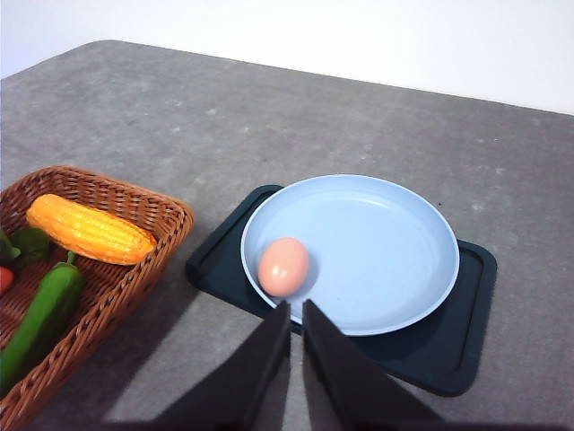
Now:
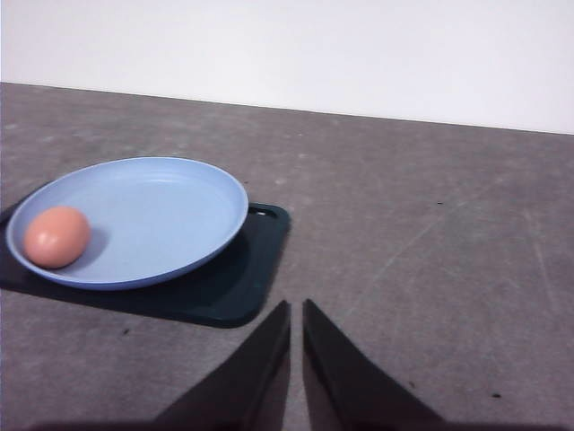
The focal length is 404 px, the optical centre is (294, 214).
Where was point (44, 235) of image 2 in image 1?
[277, 269]
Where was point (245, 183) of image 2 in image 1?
[439, 205]
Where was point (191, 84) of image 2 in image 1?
[372, 66]
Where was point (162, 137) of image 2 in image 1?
[347, 134]
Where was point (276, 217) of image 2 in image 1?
[482, 262]
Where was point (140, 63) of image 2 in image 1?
[323, 42]
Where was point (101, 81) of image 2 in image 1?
[283, 58]
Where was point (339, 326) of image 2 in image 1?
[560, 419]
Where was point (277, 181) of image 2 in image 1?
[474, 207]
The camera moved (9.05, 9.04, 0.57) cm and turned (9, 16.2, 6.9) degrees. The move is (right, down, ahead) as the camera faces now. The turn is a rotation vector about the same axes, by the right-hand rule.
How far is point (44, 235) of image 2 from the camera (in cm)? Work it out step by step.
Match in image 1: (277, 269)
Lens distortion: small
Without the rotation = (277, 269) rotated by (-9, -16.2, -6.9) degrees = (167, 350)
Shift in x = 167 − 44 = 123 px
Pixels from centre = 167 − 294 = -127 px
Depth = (focal length × move right − pixels from centre × move ahead) / shift = (404 × 9.05 − (-127) × 0.57) / 123 = (3656.2 − (-72.39)) / 123 = 3728.59 / 123 = 30.3 cm
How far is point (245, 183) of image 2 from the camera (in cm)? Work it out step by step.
Match in image 1: (439, 205)
Lens distortion: small
Without the rotation = (439, 205) rotated by (-9, -16.2, -6.9) degrees = (321, 258)
Shift in x = 321 − 245 = 76 px
Pixels from centre = 321 − 294 = 27 px
Depth = (focal length × move right − pixels from centre × move ahead) / shift = (404 × 9.05 − 27 × 0.57) / 76 = (3656.2 − 15.39) / 76 = 3640.81 / 76 = 47.9 cm
